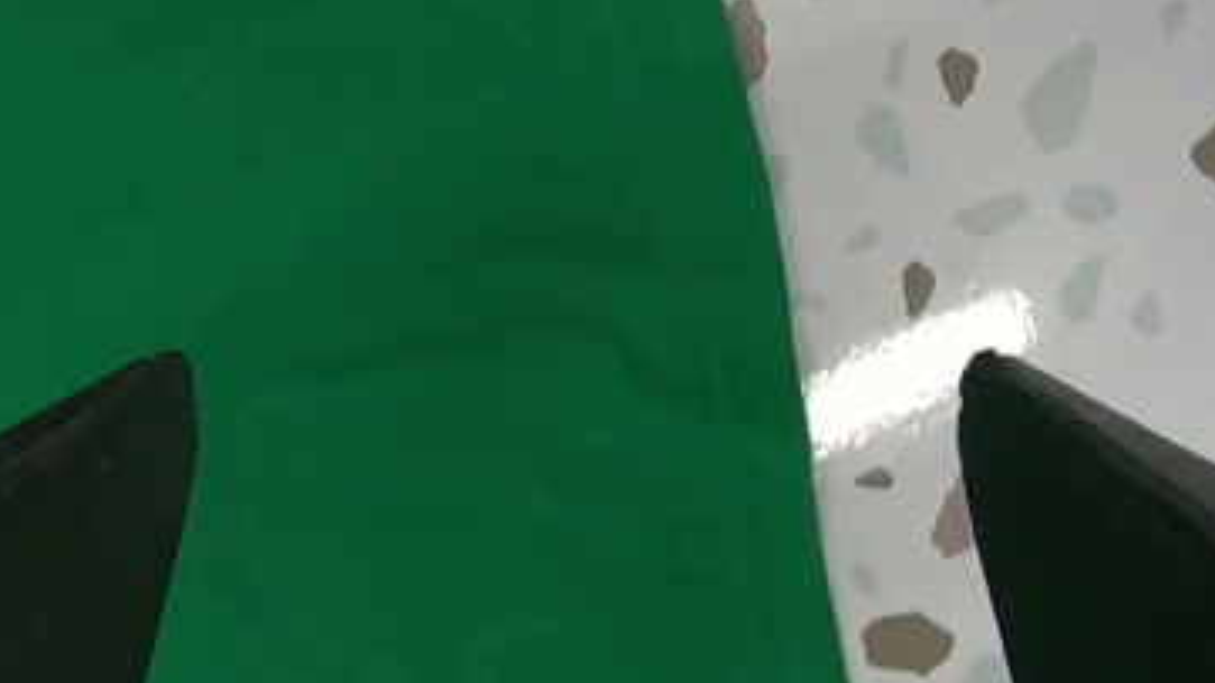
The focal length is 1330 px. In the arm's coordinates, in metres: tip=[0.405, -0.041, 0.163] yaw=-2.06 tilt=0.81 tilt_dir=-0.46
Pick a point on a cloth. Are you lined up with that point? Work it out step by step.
Cloth: at (382, 139)
Going straight down, the gripper lands at: (603, 259)
Error right in the image ≈ -0.049 m
Error up in the image ≈ 0.027 m
Image right, in the arm's axes = (cos(yaw), sin(yaw)) = (cos(-2.06), sin(-2.06)) = (-0.470, -0.883)
Image up, in the arm's axes = (-sin(yaw), cos(yaw)) = (0.883, -0.470)
Move = error right * image right + error up * image up = -0.049 * (-0.470, -0.883) + 0.027 * (0.883, -0.470) = (0.047, 0.031) m
Target = tip + move = (0.405, -0.041) + (0.047, 0.031) = (0.452, -0.010) m
Distance to move = sqrt(0.047^2 + 0.031^2) = 0.056 m
Lined up (within 0.02 m)? 0.056 >= 0.02, so no
